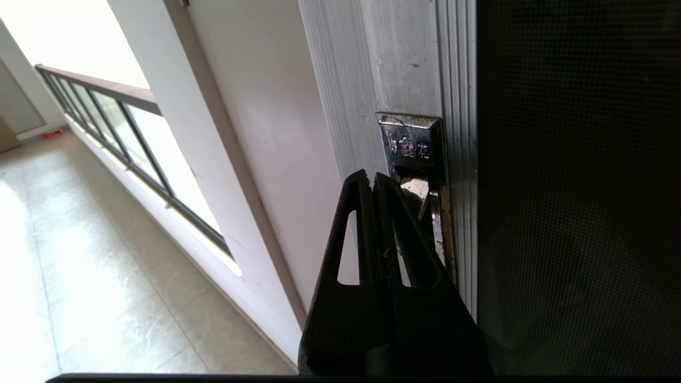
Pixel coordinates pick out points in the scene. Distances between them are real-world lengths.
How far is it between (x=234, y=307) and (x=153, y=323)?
0.511 metres

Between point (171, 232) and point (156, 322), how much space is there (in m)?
0.685

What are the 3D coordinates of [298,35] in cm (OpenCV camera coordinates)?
(-5.7, -20.5, 46.6)

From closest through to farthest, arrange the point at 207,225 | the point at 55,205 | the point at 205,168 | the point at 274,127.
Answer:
the point at 274,127
the point at 205,168
the point at 207,225
the point at 55,205

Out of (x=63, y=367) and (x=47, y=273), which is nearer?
(x=63, y=367)

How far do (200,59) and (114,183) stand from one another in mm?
3861

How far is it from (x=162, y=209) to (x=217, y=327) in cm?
92.7

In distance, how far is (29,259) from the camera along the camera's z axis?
2.909 metres

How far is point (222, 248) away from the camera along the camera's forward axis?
5.433 feet

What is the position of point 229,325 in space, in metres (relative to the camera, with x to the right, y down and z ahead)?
(-0.620, 0.758, 1.912)

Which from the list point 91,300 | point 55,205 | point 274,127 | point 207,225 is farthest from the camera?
point 55,205

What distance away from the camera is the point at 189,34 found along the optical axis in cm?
69.3

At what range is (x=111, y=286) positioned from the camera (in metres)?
2.402

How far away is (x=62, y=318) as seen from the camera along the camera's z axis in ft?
7.324

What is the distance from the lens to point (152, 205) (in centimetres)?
258.2

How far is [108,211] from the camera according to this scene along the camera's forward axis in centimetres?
335.3

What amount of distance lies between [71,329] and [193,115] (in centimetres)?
212.5

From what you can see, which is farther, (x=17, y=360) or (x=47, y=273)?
(x=47, y=273)

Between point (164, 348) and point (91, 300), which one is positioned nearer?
point (164, 348)

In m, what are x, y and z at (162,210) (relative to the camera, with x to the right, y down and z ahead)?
(-1.211, 0.150, 2.345)

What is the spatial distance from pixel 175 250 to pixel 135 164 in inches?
31.77

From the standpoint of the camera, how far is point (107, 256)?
8.889 ft

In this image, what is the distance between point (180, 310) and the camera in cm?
208.1
